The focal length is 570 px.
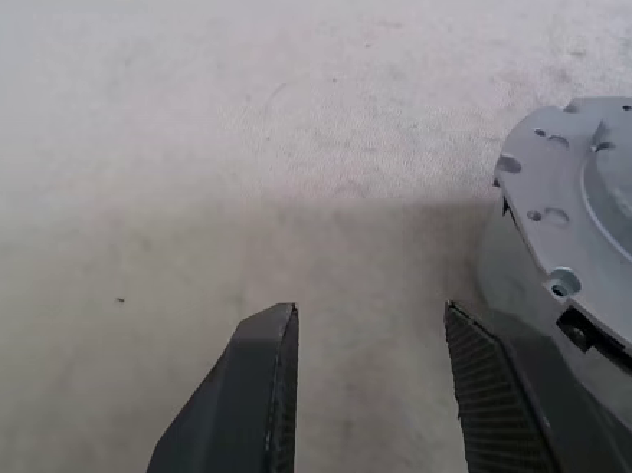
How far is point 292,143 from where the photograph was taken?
0.170 m

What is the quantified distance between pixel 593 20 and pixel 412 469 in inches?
8.42

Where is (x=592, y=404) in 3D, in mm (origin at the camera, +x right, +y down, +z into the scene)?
(37, 22, 74)

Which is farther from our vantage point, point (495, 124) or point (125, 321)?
point (495, 124)

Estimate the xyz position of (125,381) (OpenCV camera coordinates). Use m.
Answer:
(-0.038, 0.029, 0.111)

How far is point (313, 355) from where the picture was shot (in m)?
0.114

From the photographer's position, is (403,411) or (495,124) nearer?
(403,411)

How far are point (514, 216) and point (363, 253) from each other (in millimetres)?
36

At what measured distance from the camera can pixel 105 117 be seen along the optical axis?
0.175m

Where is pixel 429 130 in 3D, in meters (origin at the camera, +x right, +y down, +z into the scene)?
(0.035, -0.032, 0.177)

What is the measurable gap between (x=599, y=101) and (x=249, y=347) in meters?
0.116

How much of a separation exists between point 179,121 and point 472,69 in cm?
10.4

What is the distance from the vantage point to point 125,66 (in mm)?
194

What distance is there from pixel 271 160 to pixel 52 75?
8.5 centimetres

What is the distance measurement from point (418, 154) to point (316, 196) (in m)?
0.036

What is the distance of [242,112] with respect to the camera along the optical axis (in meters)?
0.179

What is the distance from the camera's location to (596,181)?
10.9cm

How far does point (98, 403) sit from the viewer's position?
4.22 inches

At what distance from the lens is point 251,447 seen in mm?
66

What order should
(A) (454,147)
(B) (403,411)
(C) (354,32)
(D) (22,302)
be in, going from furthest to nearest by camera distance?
1. (C) (354,32)
2. (A) (454,147)
3. (D) (22,302)
4. (B) (403,411)

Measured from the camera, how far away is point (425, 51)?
0.691ft

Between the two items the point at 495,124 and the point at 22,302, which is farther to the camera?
the point at 495,124

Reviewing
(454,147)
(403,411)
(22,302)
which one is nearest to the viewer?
(403,411)
